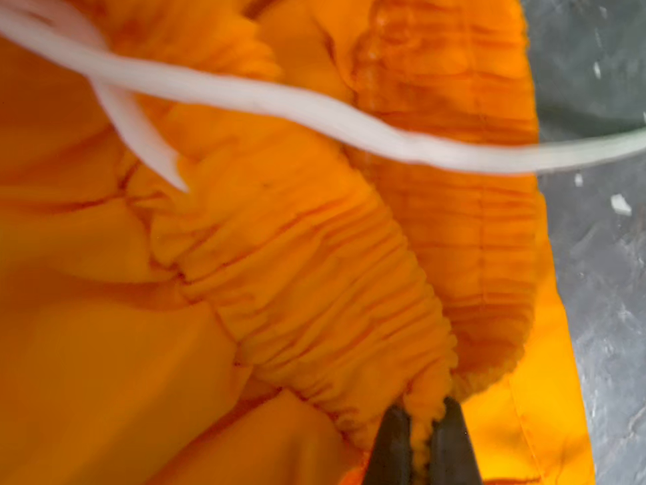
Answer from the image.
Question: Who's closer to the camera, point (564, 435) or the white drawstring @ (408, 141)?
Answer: white drawstring @ (408, 141)

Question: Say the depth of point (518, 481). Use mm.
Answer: 128

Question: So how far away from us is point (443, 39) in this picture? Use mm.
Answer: 107

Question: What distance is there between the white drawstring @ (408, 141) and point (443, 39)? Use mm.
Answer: 28

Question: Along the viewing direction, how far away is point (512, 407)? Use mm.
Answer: 128

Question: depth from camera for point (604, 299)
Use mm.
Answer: 123

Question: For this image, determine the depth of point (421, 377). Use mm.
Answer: 93

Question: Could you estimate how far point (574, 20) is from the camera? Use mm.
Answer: 112

